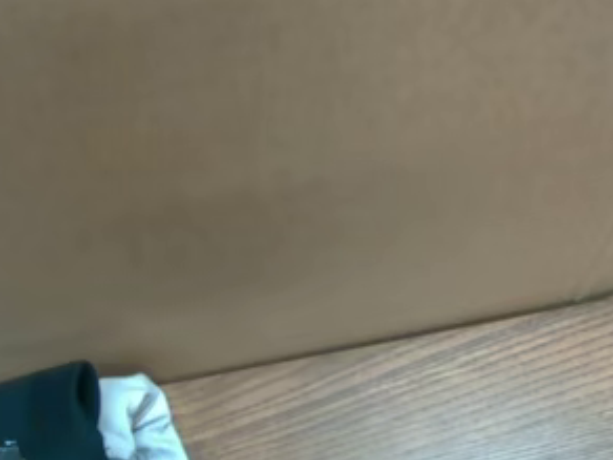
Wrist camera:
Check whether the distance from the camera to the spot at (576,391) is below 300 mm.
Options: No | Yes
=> No
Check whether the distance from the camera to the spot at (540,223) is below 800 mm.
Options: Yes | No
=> Yes
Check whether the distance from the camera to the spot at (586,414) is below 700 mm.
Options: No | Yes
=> Yes
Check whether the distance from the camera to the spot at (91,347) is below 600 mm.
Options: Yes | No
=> Yes
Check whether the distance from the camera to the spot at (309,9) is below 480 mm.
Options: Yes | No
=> Yes
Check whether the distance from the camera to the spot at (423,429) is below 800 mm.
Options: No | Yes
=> Yes
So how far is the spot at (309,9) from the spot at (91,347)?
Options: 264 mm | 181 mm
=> 264 mm
